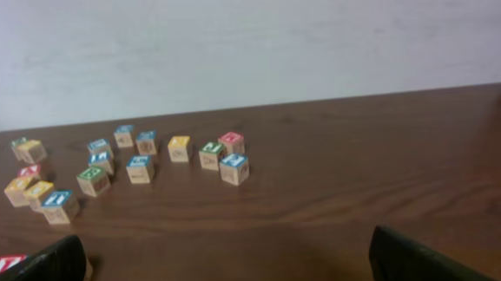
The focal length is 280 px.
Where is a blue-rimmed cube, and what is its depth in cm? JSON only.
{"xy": [141, 173], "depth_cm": 40.5}
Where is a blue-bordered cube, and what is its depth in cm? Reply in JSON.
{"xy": [123, 131], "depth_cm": 50.5}
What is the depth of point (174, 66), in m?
0.577
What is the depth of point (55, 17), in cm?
53.0
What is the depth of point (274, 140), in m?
0.481
